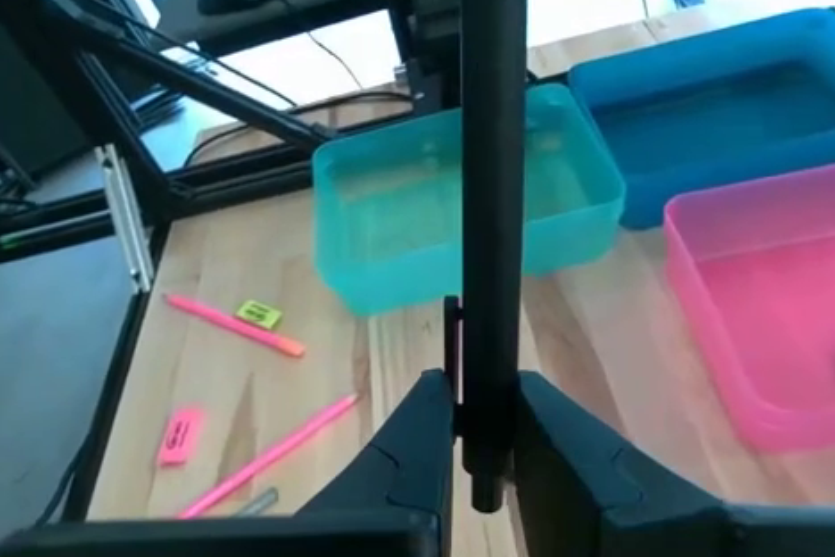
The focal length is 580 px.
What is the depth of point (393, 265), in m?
0.46
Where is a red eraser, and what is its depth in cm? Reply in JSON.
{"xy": [181, 434], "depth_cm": 46.4}
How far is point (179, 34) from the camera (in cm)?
85.7
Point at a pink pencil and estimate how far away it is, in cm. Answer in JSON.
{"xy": [336, 411], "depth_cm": 44.8}
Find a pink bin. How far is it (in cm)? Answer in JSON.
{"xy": [832, 256], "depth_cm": 45.0}
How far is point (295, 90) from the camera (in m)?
0.82
